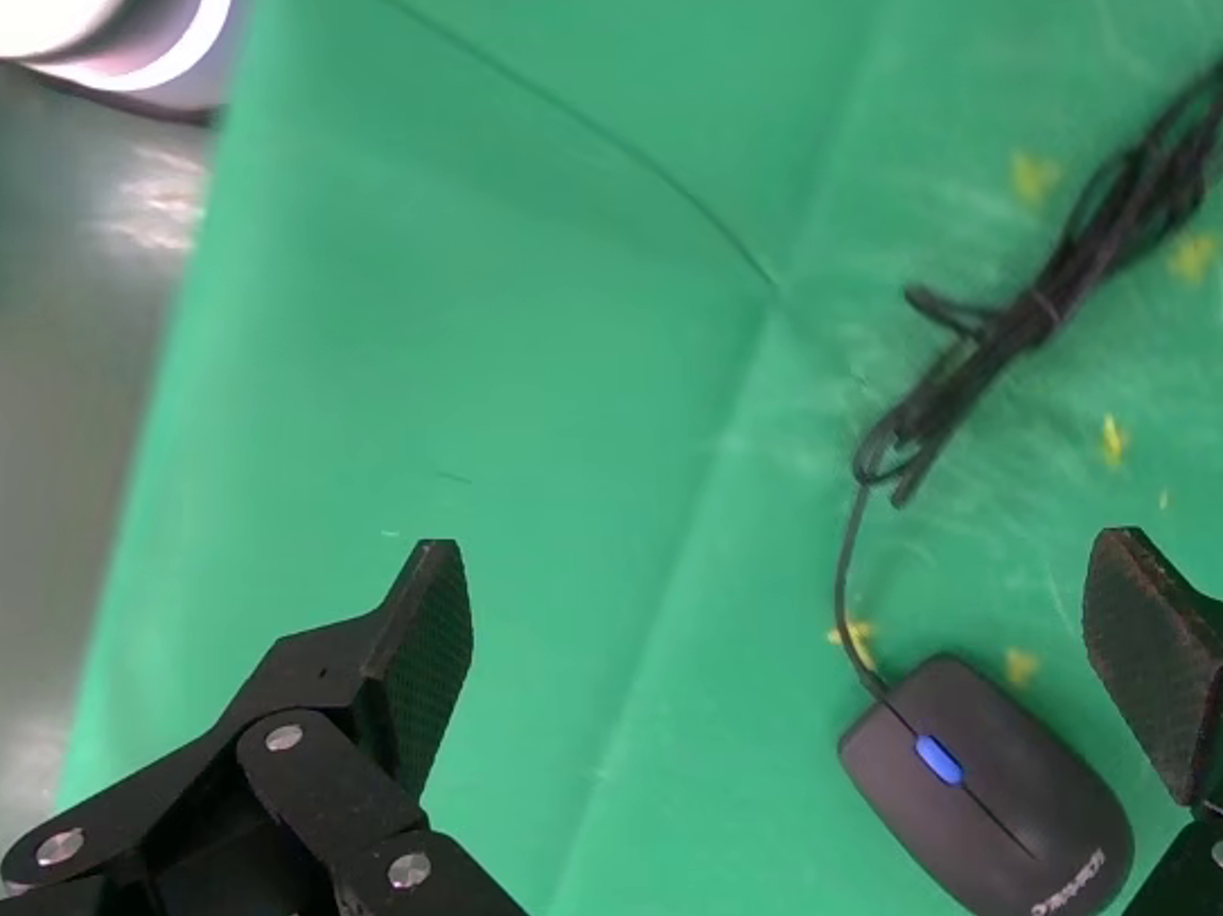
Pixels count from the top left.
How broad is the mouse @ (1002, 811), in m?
0.059 m
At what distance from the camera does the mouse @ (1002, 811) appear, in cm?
30.4 cm
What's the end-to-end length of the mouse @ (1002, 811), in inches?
3.7 in
